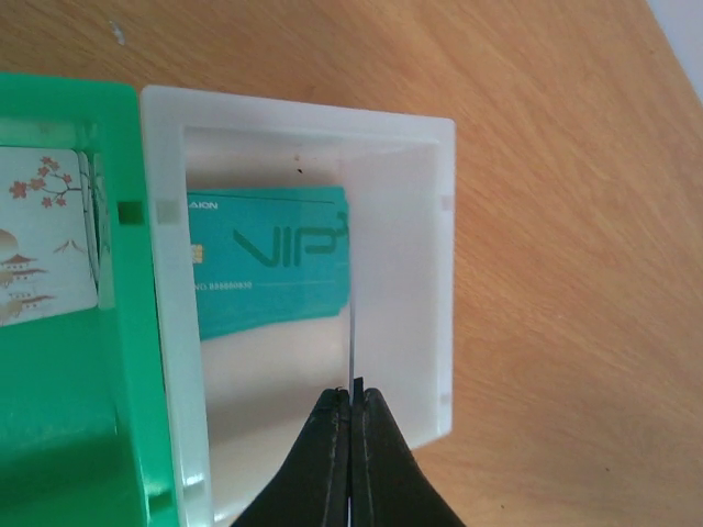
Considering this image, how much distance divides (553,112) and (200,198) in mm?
285

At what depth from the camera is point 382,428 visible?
0.073 m

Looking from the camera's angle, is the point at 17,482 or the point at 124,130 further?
the point at 17,482

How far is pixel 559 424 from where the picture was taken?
0.392 meters

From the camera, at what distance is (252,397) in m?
0.226

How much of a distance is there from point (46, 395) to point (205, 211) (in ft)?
0.330

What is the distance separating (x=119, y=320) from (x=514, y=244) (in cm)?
28.6

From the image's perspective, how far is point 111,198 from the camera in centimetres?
11.6

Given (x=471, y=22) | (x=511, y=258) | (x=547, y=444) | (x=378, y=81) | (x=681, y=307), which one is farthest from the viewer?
(x=681, y=307)

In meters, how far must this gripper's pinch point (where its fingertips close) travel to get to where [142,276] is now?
0.071

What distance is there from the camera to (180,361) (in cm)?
12.9

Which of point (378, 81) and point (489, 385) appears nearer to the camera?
point (378, 81)

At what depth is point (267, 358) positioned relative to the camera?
0.228 metres

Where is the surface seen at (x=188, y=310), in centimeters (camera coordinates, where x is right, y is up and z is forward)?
(-4.8, -1.5, 12.9)

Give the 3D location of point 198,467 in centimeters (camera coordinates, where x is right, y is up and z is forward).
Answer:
(-4.7, -6.5, 13.5)

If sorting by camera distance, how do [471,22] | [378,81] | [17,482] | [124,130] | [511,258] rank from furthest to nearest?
[511,258] > [471,22] > [378,81] > [17,482] > [124,130]

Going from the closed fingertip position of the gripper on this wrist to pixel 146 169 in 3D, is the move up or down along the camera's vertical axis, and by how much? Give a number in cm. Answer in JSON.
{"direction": "up", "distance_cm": 5.9}

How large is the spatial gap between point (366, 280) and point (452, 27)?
176 mm

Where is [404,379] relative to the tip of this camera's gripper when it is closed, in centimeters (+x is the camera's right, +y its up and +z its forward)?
(2.7, -2.3, 11.2)

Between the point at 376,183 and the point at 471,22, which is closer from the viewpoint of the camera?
the point at 376,183

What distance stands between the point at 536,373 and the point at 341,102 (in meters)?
0.277

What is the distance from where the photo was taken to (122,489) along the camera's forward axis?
0.187m

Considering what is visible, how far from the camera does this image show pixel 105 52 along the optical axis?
0.177 m

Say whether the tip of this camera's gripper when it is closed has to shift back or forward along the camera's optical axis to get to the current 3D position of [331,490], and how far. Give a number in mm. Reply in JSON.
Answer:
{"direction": "back", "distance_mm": 36}

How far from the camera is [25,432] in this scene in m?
0.174

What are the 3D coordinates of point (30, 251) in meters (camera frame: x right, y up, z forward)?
(-0.121, 0.003, 0.163)

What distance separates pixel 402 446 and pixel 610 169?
41.3cm
